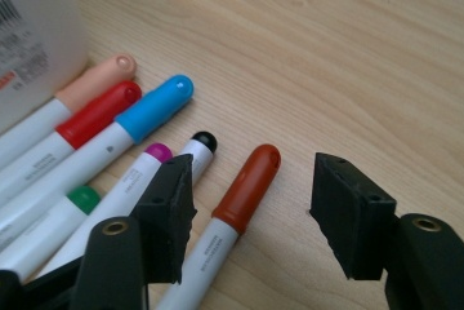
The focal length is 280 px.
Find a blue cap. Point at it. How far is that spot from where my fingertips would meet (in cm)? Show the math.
Where the fingertips would meet: at (252, 171), depth ≈ 11.2 cm
Blue cap: at (151, 111), depth ≈ 14.4 cm
Forward = object depth - fingertip depth = 14.4 - 11.2 = 3.2 cm
Right of the fingertips ≈ -4.9 cm
Down from the fingertips ≈ -2.9 cm
Straight-line distance = √(forward² + right² + down²) = √(3.2² + (-4.9)² + (-2.9)²) = 6.5 cm
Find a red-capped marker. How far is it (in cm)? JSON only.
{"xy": [90, 119], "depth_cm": 13.9}
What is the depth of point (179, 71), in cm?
17.6
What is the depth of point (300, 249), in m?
0.14
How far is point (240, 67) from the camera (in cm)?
18.1
